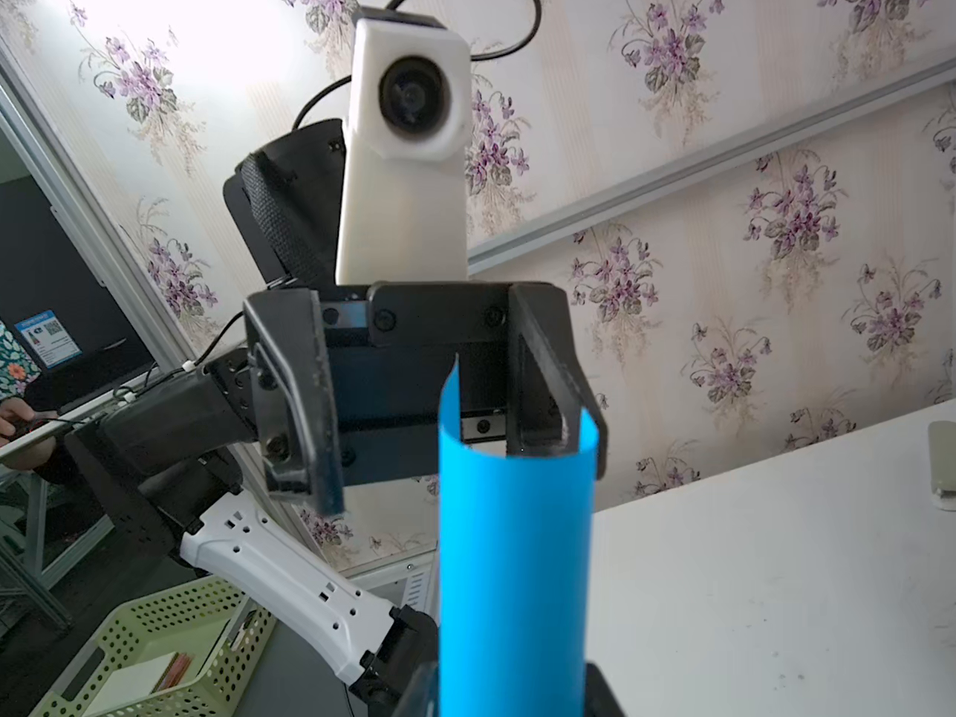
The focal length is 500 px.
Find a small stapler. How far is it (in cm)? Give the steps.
Position in the image: (951, 462)
Opposite edges: (942, 420), (951, 511)
Apparent size = √((951 − 942)² + (511 − 420)²) = 91 px
Real size ≈ 10.5 cm
Distance from the camera = focal length × real size ÷ apparent size = 500 × 10.5 ÷ 91 = 57.7 cm
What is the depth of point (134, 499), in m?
0.398
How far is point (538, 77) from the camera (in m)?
0.564
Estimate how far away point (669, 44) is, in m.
0.552
